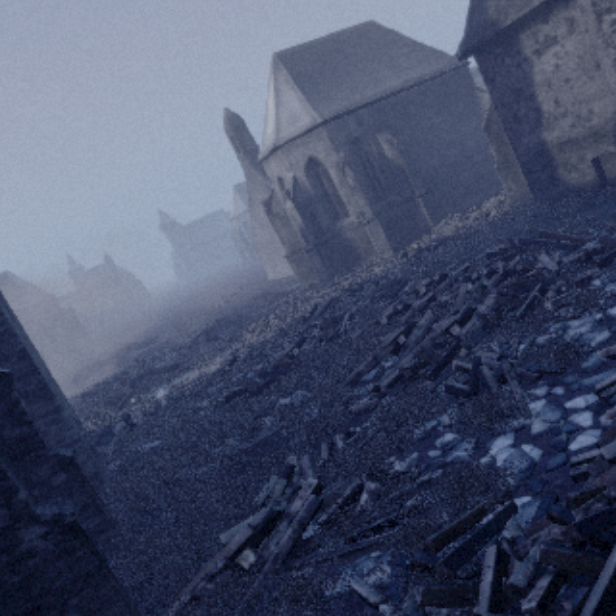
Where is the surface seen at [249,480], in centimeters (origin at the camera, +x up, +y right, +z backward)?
(-319, -99, -1193)

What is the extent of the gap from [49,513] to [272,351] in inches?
544

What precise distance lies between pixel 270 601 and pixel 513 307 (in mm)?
8192

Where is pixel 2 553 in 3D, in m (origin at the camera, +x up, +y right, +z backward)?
(-2.86, -3.49, -8.04)

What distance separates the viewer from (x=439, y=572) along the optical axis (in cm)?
620

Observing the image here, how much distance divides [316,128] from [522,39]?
12.1m

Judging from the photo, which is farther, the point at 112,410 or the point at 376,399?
the point at 112,410

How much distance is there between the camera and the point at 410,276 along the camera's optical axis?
22751mm

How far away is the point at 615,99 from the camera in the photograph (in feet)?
59.1

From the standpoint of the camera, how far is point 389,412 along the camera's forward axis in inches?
452

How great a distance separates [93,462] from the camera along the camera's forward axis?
1628cm

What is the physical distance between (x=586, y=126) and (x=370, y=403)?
14.2 m

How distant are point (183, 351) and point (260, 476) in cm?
2205

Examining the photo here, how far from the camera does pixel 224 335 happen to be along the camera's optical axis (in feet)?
106

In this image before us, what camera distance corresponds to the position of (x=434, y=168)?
32696mm

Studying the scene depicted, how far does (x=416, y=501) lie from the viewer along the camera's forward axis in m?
8.14

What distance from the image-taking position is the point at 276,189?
33985 mm

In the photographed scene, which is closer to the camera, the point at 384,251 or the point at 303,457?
the point at 303,457

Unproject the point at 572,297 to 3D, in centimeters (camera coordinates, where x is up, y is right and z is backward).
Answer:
(22, 554, -1212)

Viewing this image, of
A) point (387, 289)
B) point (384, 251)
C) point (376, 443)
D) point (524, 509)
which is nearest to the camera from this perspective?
point (524, 509)

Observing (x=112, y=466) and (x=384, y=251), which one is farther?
(x=384, y=251)

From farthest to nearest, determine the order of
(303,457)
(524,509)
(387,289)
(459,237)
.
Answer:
1. (459,237)
2. (387,289)
3. (303,457)
4. (524,509)

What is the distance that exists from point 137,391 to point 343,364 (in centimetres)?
1422
